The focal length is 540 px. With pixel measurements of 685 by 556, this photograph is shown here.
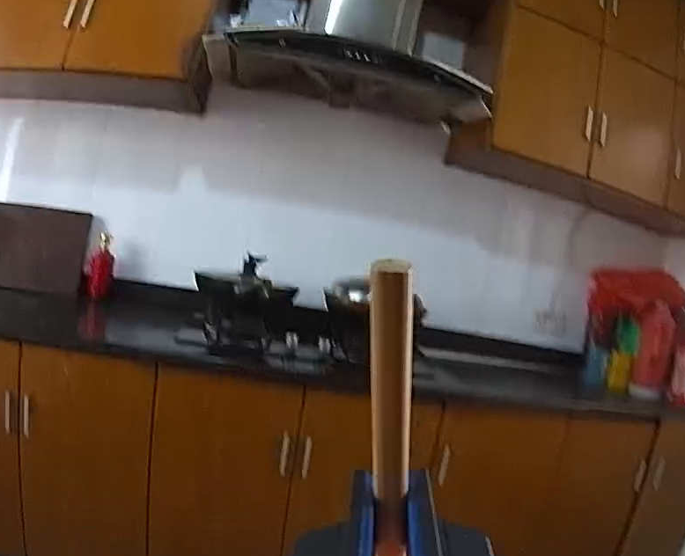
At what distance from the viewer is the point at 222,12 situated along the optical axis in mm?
1614

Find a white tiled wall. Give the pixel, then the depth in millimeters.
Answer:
(305, 177), 1928 millimeters

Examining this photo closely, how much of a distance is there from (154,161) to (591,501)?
1907 mm

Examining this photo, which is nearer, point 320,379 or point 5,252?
point 320,379

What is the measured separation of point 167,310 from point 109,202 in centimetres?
45.9

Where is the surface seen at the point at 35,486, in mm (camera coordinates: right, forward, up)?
(-870, 1249, -541)

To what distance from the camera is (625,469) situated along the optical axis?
1.553 m

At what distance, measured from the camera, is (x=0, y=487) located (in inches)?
48.46

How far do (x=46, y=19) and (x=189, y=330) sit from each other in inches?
43.83

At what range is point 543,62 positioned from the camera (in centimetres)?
165.1

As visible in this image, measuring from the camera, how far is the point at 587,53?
5.503 ft

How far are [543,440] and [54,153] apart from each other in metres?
1.950

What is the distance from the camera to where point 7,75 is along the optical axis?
56.58 inches

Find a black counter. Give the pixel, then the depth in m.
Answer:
(146,331), 1.445 m

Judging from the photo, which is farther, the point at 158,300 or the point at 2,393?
the point at 158,300

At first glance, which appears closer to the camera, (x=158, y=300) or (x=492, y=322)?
(x=158, y=300)

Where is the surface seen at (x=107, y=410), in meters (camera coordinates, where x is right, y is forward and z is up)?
(-0.613, 1.279, -0.322)

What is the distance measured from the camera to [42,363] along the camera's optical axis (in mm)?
1243

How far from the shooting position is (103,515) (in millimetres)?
1288
